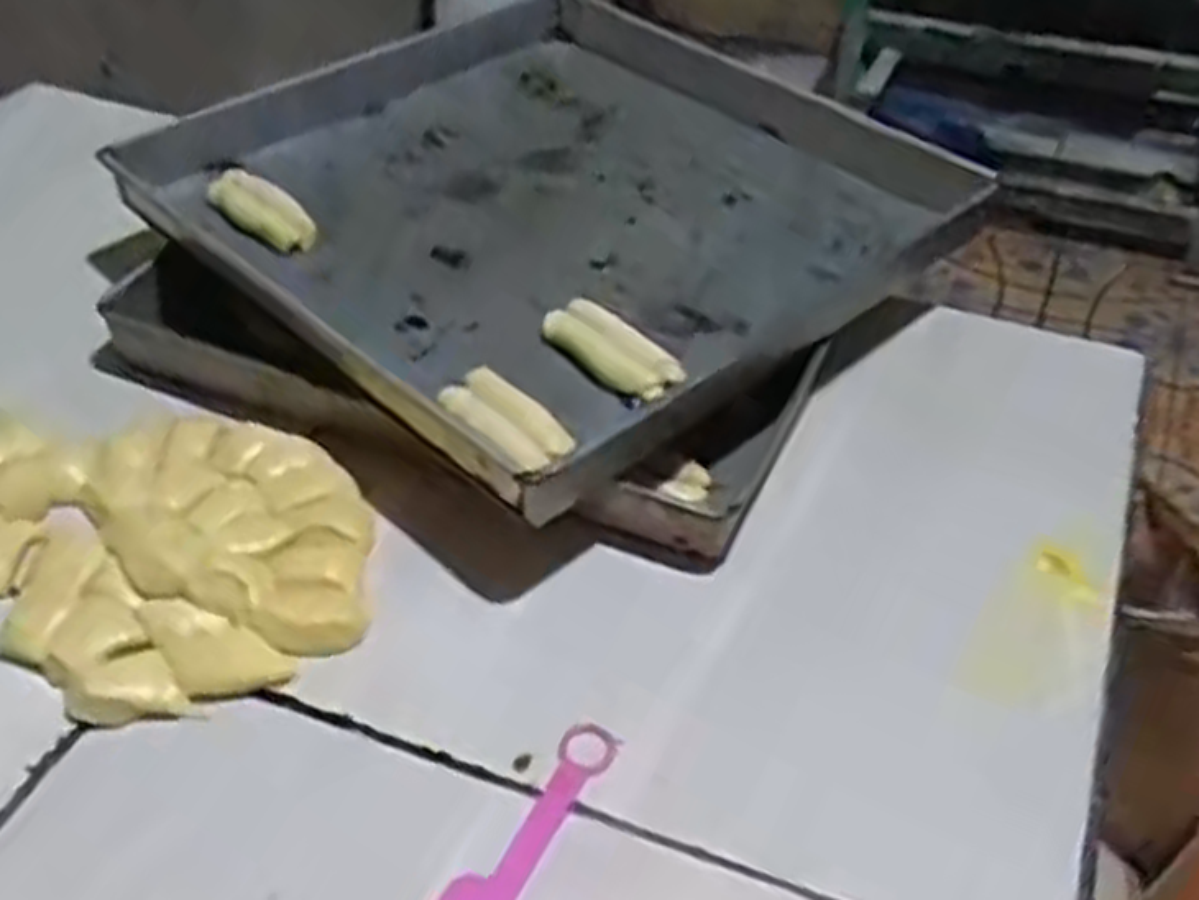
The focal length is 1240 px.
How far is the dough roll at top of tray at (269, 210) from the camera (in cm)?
87.0
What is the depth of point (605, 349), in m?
0.757
